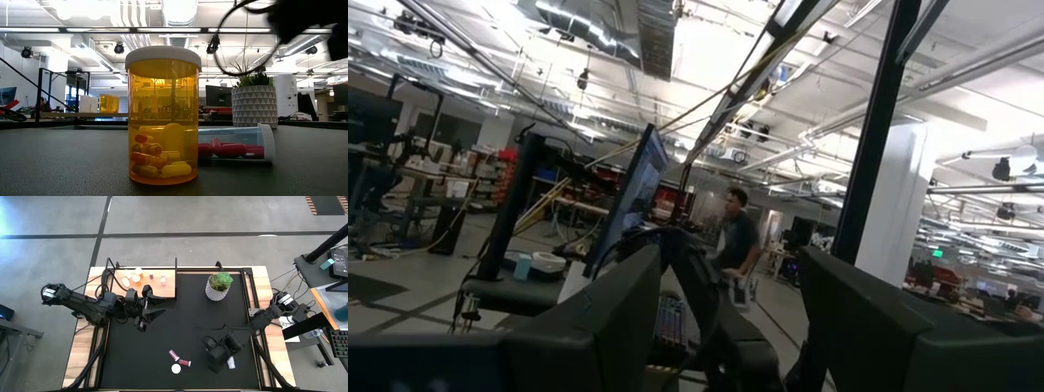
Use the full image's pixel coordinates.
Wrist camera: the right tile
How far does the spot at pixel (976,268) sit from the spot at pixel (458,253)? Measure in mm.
6405 mm.
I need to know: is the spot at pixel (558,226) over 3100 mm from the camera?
Yes.
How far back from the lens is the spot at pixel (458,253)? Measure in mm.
3940 mm.
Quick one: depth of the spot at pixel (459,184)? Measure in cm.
414.3 cm.
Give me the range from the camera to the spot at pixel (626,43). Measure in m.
3.593 m.
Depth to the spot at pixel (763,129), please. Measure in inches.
211.9 in.
